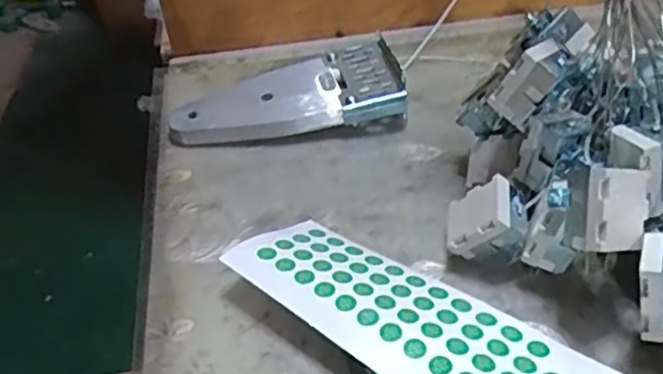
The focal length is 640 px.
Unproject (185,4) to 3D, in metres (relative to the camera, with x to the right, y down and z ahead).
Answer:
(-0.116, -0.145, 0.511)

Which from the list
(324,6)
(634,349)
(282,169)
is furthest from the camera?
(324,6)

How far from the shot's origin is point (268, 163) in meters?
0.420

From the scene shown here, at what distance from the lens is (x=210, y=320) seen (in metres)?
0.323

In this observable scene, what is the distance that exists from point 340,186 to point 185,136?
11.3 centimetres

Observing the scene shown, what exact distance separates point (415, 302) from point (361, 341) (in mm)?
37

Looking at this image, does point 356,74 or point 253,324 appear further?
point 356,74

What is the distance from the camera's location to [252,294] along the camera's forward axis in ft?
1.076

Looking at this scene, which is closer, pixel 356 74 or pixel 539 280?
pixel 539 280

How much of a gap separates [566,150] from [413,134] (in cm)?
13.2

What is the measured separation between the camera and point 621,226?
0.275 metres

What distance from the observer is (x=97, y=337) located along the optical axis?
120.2cm

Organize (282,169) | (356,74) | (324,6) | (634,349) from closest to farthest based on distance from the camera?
(634,349), (282,169), (356,74), (324,6)

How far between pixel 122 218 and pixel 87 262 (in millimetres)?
122

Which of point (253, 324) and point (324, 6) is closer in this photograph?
point (253, 324)

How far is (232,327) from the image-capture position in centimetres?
32.0

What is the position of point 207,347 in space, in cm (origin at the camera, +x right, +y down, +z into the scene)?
(-6.0, 7.8, 31.1)

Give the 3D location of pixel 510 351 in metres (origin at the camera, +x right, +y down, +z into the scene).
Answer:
(0.078, 0.072, 0.282)

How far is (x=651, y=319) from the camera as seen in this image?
0.882 feet

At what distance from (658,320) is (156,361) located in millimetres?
225

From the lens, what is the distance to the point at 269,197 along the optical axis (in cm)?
39.2

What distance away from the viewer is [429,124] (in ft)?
1.461
